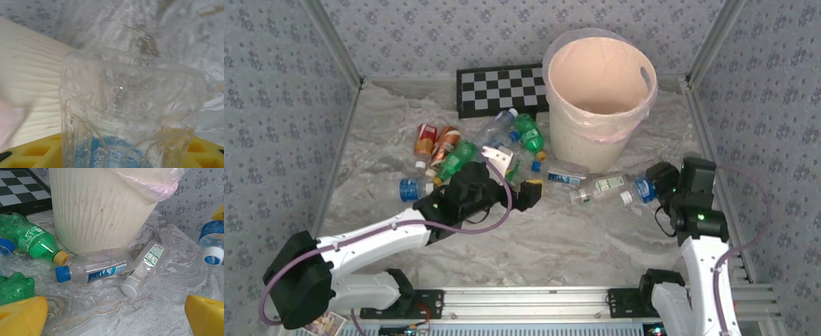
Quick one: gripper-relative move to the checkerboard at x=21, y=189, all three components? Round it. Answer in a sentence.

The fingertips will meet the checkerboard at x=21, y=189 after a gripper-frame move of 0.26 m to the left, 0.07 m up and 0.34 m forward.

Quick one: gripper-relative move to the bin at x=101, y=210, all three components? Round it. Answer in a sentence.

The fingertips will meet the bin at x=101, y=210 after a gripper-frame move of 0.02 m to the left, 0.04 m up and 0.16 m forward.

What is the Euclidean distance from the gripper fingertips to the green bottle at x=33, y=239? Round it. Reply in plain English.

Distance from the fingertips to the green bottle at x=33, y=239: 0.24 m.

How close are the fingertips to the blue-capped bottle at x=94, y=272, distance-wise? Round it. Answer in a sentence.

The Euclidean distance from the gripper fingertips to the blue-capped bottle at x=94, y=272 is 0.18 m.

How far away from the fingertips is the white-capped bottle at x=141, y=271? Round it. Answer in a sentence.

Measured at the fingertips, my distance to the white-capped bottle at x=141, y=271 is 0.22 m.

